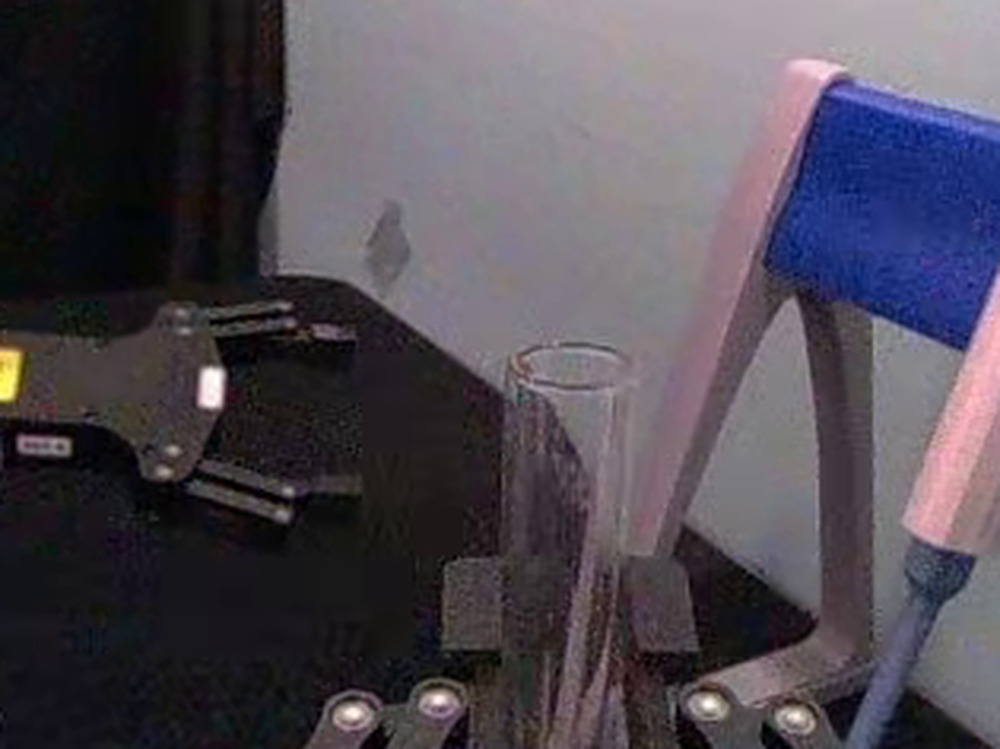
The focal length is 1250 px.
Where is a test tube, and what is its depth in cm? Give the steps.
Pixel: (566, 452)
Edges: (502, 593), (620, 596)
Size in the image = sqrt((620 - 502)**2 + (596 - 593)**2) = 118 px
True size ~ 1.4 cm
Depth = focal length * true size / size in the image = 1250 * 1.4 / 118 = 14.8 cm
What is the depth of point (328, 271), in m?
1.035
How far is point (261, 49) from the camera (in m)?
1.061
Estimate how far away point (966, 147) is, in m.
0.378
